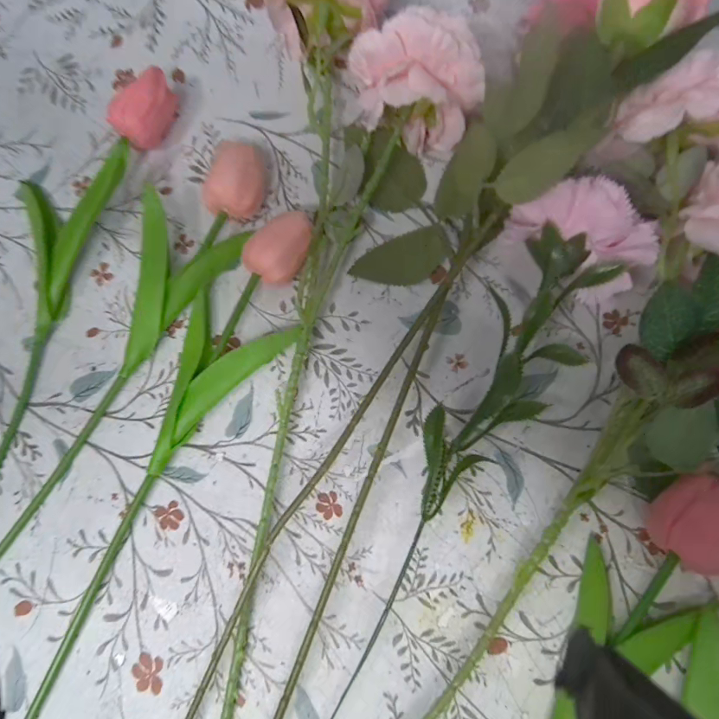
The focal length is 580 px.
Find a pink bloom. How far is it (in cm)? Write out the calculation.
Position in the image: (414, 65)
Endpoints: (354, 40), (475, 106)
Size in the image = √((475 - 354)² + (106 - 40)²) = 138 px
Real size ≈ 7.6 cm
Depth = focal length · real size / size in the image = 580 · 7.6 / 138 = 31.9 cm
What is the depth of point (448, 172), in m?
0.340
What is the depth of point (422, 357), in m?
0.321
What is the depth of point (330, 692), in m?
0.290
